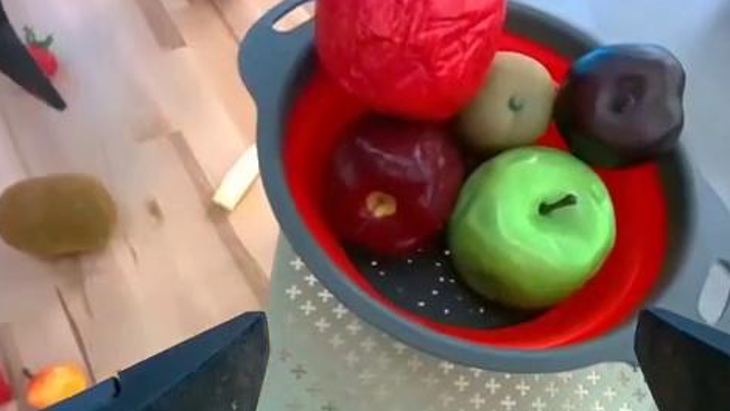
Prompt: If the camera had to face the dark plum squarely, which way would it rotate, left or right?
Options: left | right
Response: right

Prompt: If a tool sweeps the red colander leftward in the camera image, does the red colander get closer to the big crinkly red fruit at (408, 36)?
Options: no | yes
Response: yes

Prompt: To place a cup beside the dark red apple at (394, 184) on the side away from the red colander, should it go right or left of the dark red apple at (394, 184) in the image?
Options: left | right
Response: left

Prompt: Left or right: which direction should I push the dark plum to widen its gap from the photo's centre line?
Options: left | right
Response: right

Prompt: Would it be a mistake to describe the big crinkly red fruit at (408, 36) as being to the left of the green apple at (531, 228) in this photo?
Options: yes | no
Response: no

Prompt: If the green apple at (531, 228)'s image x-coordinate (increasing rightward) were mistakenly reported using the dark red apple at (394, 184)'s, would the value be too small or too large?
Options: too small | too large
Response: too small

